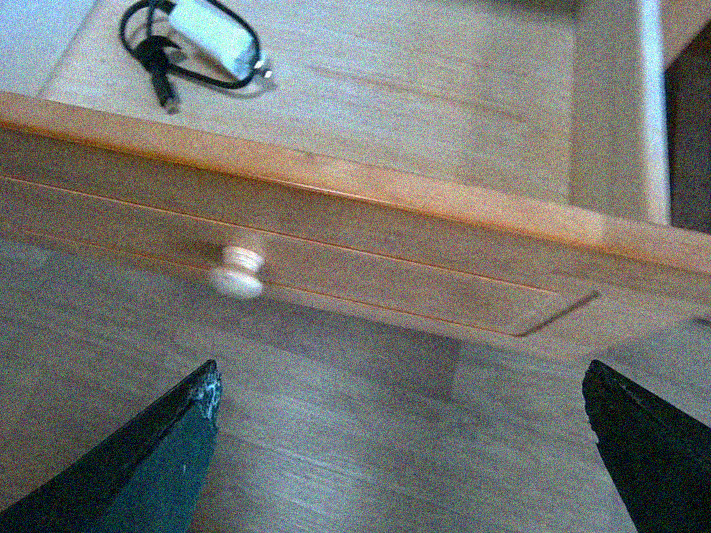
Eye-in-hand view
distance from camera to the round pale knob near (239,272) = 196 mm.
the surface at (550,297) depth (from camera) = 177 mm.
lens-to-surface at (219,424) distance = 491 mm.
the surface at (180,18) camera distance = 264 mm.
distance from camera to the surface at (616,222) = 138 mm.
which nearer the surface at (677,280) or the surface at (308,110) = The surface at (677,280).
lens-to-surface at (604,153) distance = 228 mm.
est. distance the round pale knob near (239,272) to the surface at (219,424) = 355 mm.
